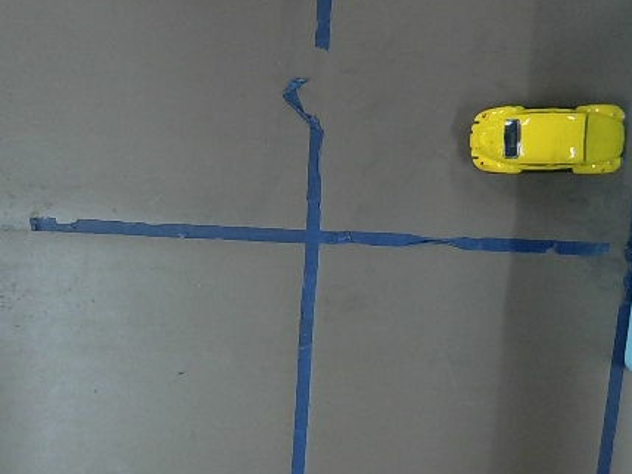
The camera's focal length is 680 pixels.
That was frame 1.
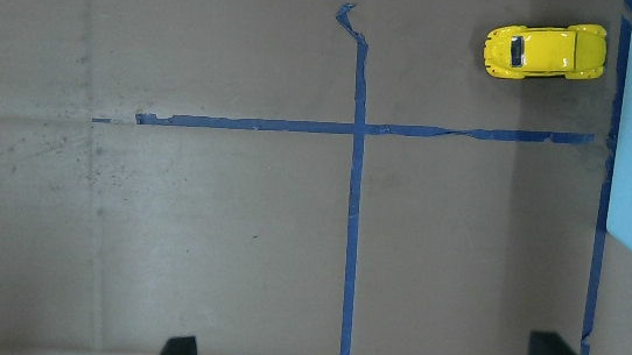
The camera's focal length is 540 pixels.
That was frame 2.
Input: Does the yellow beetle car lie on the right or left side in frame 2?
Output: Right
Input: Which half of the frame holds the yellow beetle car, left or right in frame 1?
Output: Right
